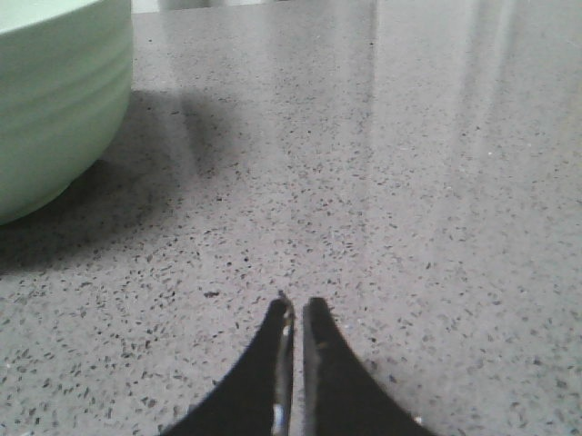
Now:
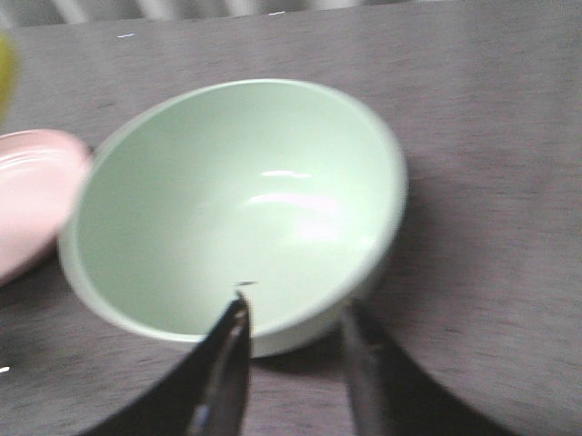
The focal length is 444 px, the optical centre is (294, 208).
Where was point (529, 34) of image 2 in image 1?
[304, 19]
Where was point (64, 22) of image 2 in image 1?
out of view
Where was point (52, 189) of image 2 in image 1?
out of view
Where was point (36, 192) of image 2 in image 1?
out of view
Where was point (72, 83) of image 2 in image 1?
out of view
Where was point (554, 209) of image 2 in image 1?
[324, 106]
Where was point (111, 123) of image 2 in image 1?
out of view
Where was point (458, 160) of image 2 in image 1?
[238, 87]
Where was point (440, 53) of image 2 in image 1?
[226, 32]
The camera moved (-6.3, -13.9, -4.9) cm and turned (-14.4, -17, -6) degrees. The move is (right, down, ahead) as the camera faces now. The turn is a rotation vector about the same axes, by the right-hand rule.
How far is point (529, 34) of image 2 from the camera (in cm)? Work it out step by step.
In image 1: (304, 19)
Lens distortion: small
Corrected for the turn = (304, 19) rotated by (14.4, 17, 6) degrees = (487, -141)
Shift in y = -141 − 34 = -175 px
Pixels from centre = -141 − 208 = -349 px
Depth = (focal length × move down − pixels from centre × move ahead) / shift = (444 × (-13.9) − (-349) × (-4.9)) / (-175) = (-6171.6 − 1710.1) / (-175) = -7881.7 / (-175) = 45.0 cm
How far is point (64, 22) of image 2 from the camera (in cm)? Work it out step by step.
In image 1: out of view, so can't triangulate
Depth by eye ≈ 68.8 cm
